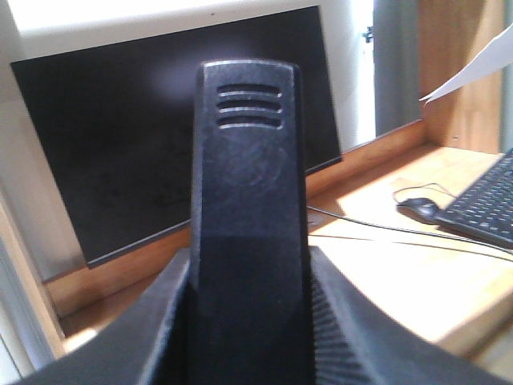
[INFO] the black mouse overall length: 9.0 centimeters
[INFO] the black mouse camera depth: 86.0 centimeters
